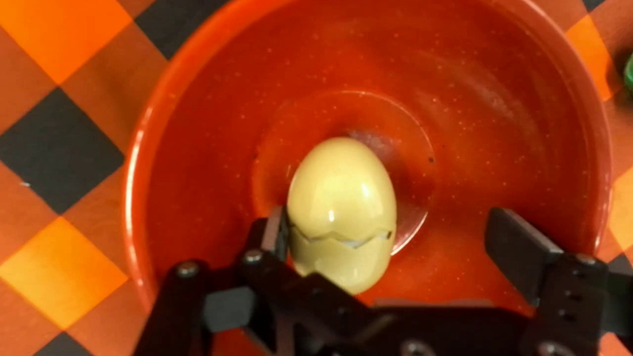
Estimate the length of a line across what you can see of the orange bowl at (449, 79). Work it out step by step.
True span: about 16.1 cm
Edge pixels: (130, 151), (610, 157)
Span in the image = sqrt((610 - 130)^2 + (157 - 151)^2) = 480 px
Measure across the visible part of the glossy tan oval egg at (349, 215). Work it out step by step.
True span: about 4.3 cm
Edge pixels: (289, 215), (395, 215)
Span in the image = 395 - 289 = 106 px
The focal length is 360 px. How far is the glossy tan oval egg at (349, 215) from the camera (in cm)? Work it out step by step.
Depth = focal length * true span / span in the image = 360 * 4.3 / 106 = 14.6 cm
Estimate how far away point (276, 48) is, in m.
0.128
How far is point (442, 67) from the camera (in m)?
0.145
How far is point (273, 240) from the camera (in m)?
0.128
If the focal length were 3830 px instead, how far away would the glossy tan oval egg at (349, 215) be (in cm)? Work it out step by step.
Depth = focal length * true span / span in the image = 3830 * 4.3 / 106 = 155.4 cm
